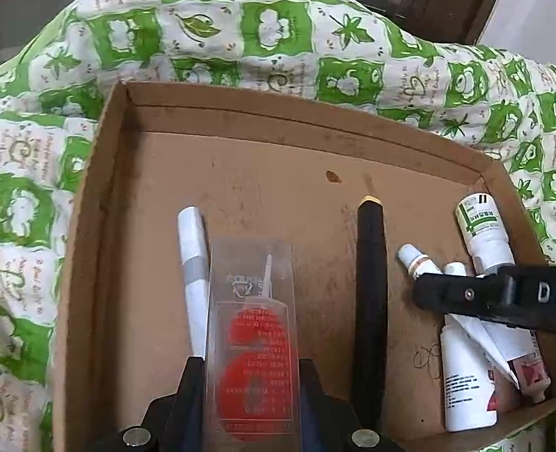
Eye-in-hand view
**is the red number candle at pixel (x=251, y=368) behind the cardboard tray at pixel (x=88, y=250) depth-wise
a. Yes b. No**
b. No

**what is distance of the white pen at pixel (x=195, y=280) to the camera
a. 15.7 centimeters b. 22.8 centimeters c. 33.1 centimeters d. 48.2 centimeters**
a. 15.7 centimeters

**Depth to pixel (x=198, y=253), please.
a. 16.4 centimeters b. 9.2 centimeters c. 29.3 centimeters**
a. 16.4 centimeters

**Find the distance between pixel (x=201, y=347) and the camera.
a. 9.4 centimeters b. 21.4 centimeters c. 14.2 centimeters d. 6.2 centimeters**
c. 14.2 centimeters

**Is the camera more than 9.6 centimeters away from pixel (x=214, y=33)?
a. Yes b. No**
a. Yes

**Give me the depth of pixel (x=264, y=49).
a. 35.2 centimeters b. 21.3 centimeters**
b. 21.3 centimeters

